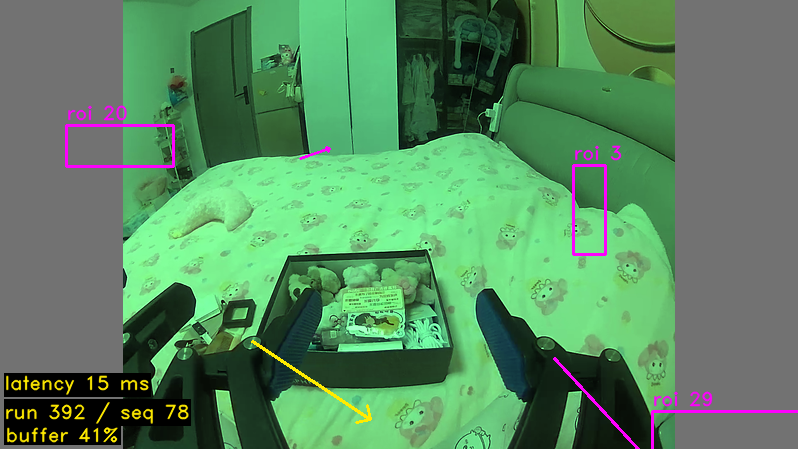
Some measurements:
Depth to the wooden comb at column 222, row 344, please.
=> 39.2 centimetres
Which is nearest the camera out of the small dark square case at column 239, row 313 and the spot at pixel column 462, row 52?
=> The small dark square case at column 239, row 313
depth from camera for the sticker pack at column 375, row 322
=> 39.0 centimetres
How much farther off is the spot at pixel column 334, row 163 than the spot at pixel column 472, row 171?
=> 31.7 centimetres
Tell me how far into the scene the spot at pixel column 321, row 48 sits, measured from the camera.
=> 159.6 centimetres
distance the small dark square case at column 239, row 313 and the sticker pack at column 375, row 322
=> 33.3 centimetres
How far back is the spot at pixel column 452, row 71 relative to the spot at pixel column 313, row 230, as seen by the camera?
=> 104.4 centimetres
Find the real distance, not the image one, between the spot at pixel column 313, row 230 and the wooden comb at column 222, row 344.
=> 42.4 centimetres
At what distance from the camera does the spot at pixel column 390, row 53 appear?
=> 166.3 centimetres
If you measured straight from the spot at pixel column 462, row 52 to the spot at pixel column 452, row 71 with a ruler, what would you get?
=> 19.1 centimetres
